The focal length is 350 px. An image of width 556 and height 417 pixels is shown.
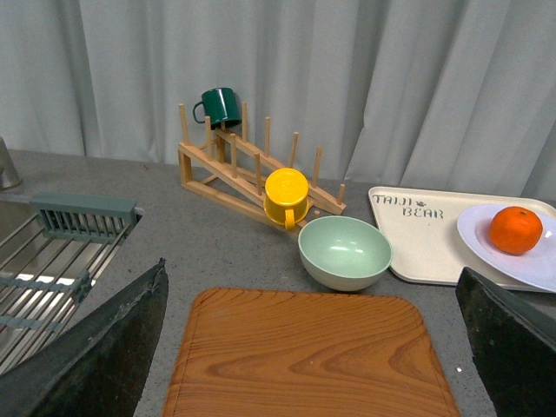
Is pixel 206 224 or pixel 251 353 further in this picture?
pixel 206 224

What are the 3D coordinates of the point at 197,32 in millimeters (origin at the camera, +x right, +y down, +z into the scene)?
(-149, -339, 644)

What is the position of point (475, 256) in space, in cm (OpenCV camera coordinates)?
(33.3, 7.2, 57.9)

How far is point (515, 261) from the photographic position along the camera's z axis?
22.67 inches

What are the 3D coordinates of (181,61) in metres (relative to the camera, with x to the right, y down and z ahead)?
(-0.189, -0.299, 0.676)

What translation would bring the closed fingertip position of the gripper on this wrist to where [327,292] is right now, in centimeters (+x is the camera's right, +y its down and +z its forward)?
(6.1, 9.3, 39.1)

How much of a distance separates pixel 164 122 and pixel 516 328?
30.58 inches

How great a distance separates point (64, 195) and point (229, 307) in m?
0.430

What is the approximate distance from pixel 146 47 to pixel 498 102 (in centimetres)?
69.5

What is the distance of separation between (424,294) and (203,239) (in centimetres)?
35.6

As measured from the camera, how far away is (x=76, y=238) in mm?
653

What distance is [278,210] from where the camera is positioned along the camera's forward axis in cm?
54.1

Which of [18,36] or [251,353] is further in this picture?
[18,36]

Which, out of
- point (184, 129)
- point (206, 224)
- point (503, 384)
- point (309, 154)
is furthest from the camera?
point (309, 154)

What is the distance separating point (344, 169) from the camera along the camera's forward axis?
2.544ft

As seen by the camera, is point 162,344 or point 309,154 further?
point 309,154

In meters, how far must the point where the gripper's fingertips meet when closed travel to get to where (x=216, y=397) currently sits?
0.311

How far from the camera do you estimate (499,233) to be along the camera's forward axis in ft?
1.888

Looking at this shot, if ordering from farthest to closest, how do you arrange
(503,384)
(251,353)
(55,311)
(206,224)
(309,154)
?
(309,154) → (206,224) → (55,311) → (251,353) → (503,384)

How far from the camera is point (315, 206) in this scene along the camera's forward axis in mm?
680

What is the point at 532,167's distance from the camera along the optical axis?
73.3cm

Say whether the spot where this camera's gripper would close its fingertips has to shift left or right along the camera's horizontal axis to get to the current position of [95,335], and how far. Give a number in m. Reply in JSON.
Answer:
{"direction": "left", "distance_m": 0.047}

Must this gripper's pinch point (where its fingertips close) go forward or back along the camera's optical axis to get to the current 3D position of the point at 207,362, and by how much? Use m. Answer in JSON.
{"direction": "forward", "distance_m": 0.281}

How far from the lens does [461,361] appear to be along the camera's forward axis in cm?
41.2

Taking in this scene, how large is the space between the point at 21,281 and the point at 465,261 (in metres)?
0.722

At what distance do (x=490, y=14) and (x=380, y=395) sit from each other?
61.7 centimetres

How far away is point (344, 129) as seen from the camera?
2.369ft
